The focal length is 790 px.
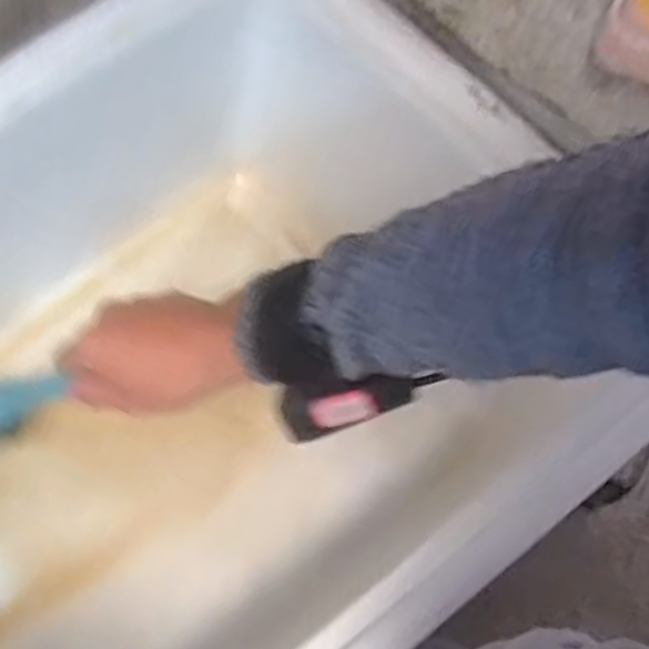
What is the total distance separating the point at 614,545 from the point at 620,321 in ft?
1.401

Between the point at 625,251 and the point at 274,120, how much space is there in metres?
0.387

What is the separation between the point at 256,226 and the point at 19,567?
0.342 m

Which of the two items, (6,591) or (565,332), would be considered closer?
(565,332)

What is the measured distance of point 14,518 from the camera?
0.532 meters

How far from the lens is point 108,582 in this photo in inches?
20.68

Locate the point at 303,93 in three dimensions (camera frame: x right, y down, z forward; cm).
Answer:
(-2.2, -15.5, 60.9)

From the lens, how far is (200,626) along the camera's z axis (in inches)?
20.64

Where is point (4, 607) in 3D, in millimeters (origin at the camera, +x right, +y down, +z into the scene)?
(-222, 198, 502)

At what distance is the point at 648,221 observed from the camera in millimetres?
294

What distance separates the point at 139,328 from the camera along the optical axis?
42.4cm

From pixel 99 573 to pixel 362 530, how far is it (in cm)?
19.2

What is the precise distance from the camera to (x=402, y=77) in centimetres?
53.9

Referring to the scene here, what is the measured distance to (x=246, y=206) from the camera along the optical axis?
0.689m

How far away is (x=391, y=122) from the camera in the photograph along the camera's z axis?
22.08 inches

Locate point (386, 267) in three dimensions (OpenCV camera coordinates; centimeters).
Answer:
(2.2, -2.0, 34.9)

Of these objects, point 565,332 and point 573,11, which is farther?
point 573,11

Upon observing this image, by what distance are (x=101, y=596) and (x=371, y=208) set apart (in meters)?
0.338

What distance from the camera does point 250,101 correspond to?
24.99 inches

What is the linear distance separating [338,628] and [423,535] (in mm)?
202
